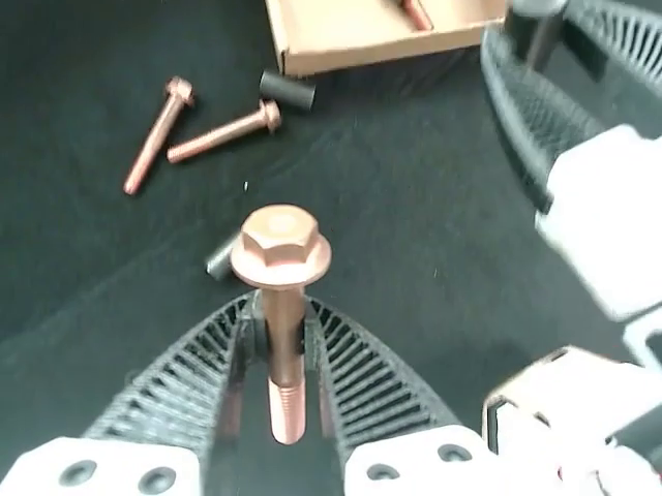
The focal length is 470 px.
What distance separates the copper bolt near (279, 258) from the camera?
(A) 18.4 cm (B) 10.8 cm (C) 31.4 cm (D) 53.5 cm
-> B
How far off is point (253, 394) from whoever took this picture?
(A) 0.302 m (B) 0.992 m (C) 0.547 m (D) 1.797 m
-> A
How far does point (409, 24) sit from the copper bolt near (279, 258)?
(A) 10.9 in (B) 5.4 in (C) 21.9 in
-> A
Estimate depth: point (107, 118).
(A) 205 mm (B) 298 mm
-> B
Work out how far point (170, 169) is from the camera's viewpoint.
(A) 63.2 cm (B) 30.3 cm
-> B
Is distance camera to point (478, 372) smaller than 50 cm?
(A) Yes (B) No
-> A
